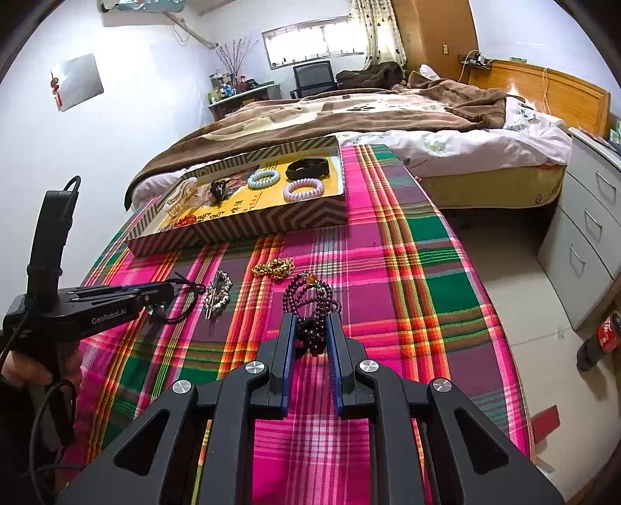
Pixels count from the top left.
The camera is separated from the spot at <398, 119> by 76.5 cm.
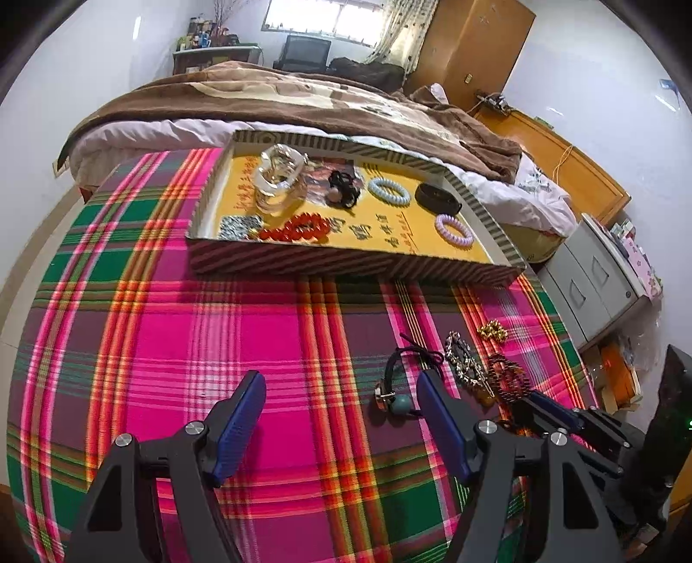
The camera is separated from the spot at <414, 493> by 12.2 cm.
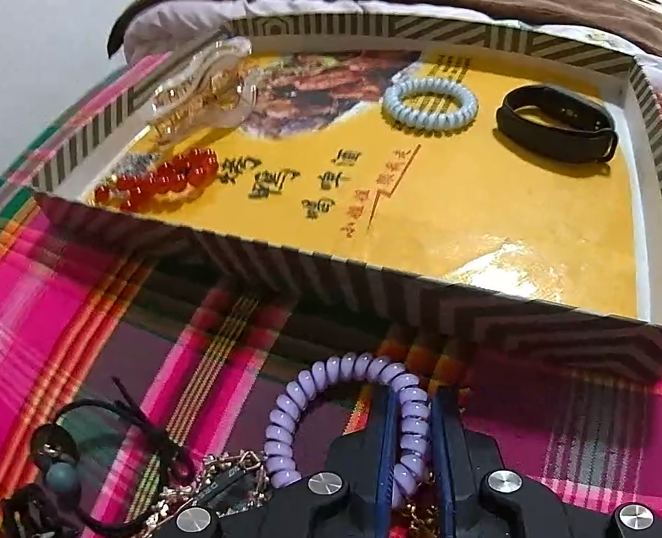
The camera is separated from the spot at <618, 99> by 22.5 cm.
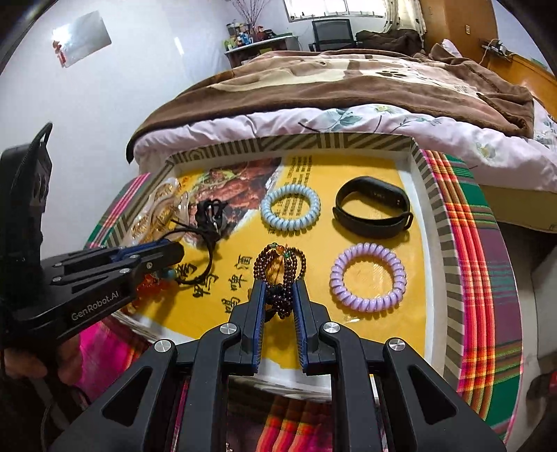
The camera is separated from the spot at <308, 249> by 16.4 cm.
